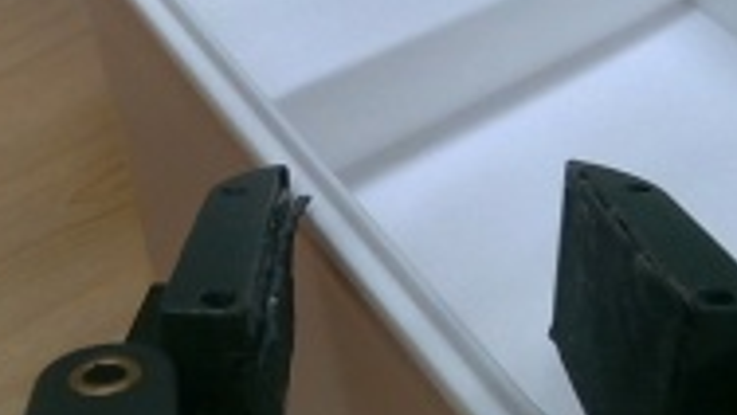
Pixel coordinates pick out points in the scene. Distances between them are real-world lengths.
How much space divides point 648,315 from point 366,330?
0.110ft

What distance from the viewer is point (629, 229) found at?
83 mm

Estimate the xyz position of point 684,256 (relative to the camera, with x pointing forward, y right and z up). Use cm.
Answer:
(7.7, 2.8, -0.4)

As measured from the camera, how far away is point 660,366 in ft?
0.245

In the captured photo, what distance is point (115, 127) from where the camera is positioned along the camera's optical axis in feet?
0.910

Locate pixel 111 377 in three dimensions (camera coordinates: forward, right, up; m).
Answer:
(0.067, -0.021, -0.014)

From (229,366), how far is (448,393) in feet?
0.087

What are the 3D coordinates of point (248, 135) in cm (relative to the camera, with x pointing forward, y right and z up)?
(11.3, -1.6, 1.0)

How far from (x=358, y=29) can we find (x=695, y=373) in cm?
13.3

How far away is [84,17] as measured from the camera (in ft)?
1.006

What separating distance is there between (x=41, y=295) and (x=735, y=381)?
20.6cm

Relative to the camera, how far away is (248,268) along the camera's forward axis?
7.7 cm

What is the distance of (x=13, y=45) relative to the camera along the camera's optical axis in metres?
0.295

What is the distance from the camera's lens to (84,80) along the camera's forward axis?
288mm

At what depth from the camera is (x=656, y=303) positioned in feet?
0.249

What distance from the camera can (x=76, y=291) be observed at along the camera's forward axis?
239 mm
